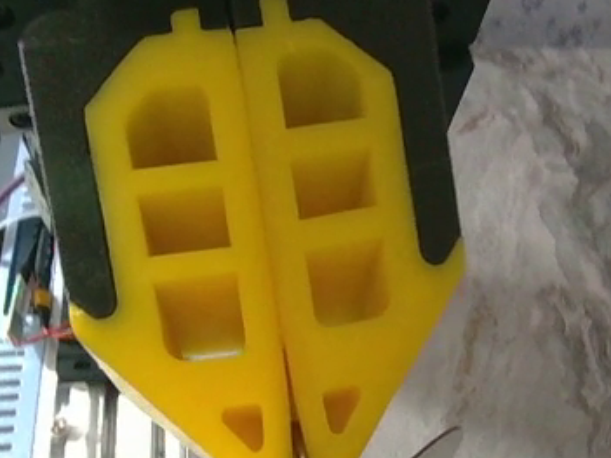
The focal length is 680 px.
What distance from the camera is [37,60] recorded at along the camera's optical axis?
85mm

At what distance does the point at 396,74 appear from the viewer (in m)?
0.090

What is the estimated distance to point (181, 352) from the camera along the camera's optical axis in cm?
9.4

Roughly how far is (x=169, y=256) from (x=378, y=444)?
1.187 feet

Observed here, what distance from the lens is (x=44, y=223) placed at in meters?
0.514

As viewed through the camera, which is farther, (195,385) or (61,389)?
(61,389)

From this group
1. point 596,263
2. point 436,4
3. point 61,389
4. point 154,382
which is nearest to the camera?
point 154,382

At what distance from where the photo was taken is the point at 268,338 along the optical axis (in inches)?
3.32

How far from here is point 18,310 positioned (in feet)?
1.465

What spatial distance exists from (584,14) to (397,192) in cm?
76.8

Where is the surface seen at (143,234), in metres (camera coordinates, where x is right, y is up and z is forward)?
(-0.020, -0.001, 0.084)

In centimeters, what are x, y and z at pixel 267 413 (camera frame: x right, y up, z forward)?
(-0.5, -2.3, 8.3)

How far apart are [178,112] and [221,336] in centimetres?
3.1

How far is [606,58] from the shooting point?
712mm

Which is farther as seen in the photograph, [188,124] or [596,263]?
[596,263]

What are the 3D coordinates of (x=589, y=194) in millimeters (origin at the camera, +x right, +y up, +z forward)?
(240, 29, 578)

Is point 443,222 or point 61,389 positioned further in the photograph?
point 61,389

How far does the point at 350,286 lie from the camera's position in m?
0.094

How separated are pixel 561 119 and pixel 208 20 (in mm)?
609

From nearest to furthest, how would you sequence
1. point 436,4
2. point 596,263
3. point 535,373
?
point 436,4, point 535,373, point 596,263

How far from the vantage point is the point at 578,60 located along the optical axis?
0.705 m

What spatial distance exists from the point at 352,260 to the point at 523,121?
0.589m
